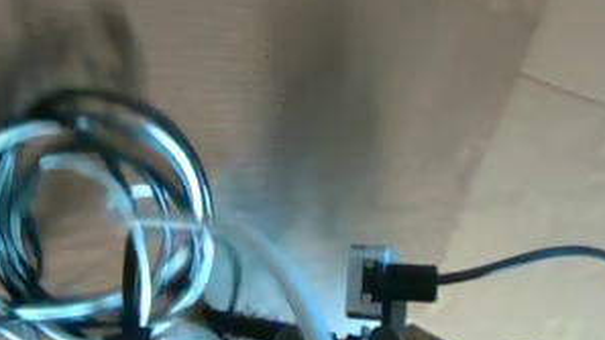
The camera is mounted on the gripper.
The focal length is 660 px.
> Is pixel (365, 157) nearer to the camera than pixel (218, 275), or the other way round?
Pixel (218, 275)
> Please identify which of pixel (70, 314) and pixel (216, 277) is nearest the camera.
Pixel (70, 314)
> how far away is pixel (438, 106) from pixel (365, 157)
Measure in centimeters. Round it.
Around 15 cm
